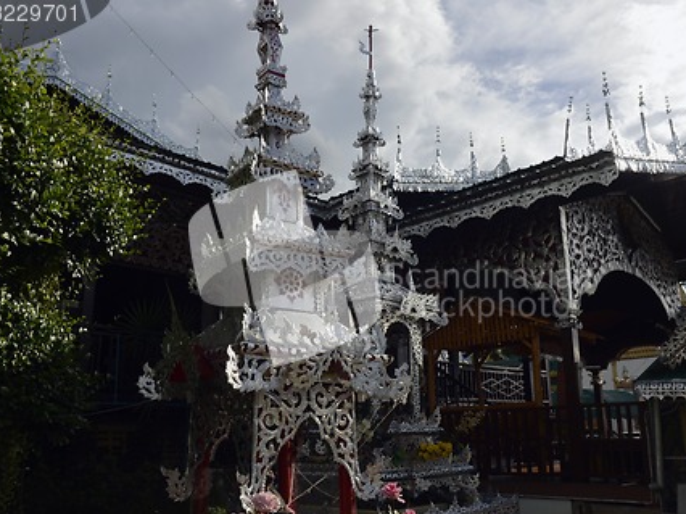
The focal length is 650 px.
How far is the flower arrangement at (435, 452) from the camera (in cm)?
686.3
